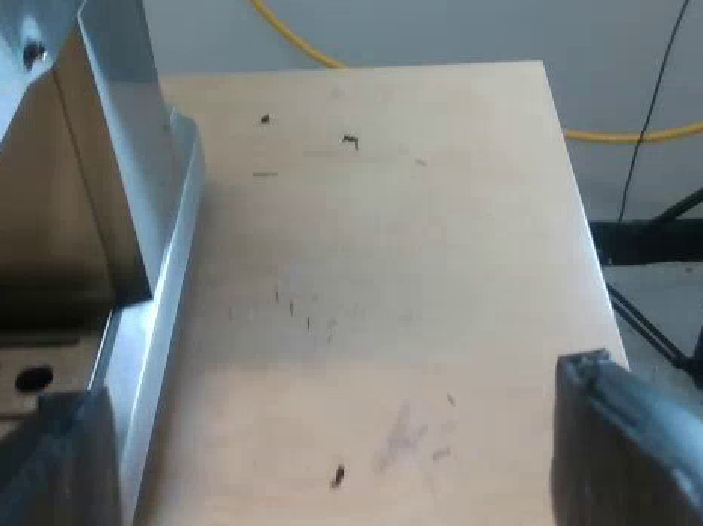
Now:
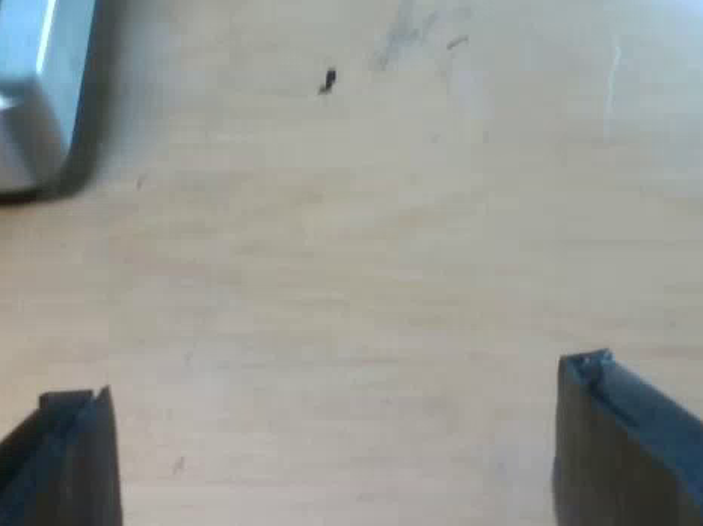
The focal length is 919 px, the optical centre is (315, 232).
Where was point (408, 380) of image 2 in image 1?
out of view
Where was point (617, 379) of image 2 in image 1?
on the gripper
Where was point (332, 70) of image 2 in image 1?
[341, 467]
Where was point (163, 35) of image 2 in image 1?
[208, 421]
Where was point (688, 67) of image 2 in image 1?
hidden
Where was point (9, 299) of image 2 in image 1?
out of view
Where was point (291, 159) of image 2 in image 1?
out of view
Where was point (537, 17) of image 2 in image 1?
[505, 438]
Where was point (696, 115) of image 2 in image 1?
out of view
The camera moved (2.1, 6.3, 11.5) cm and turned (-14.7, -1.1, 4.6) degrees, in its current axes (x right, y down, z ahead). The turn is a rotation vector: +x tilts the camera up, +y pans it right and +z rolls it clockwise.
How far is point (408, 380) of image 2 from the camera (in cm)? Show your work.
In image 1: out of view, so can't triangulate
Estimated depth ≈ 30.1 cm
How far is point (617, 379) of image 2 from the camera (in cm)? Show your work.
In image 1: it moves with the camera, so can't triangulate
Estimated depth ≈ 10.6 cm
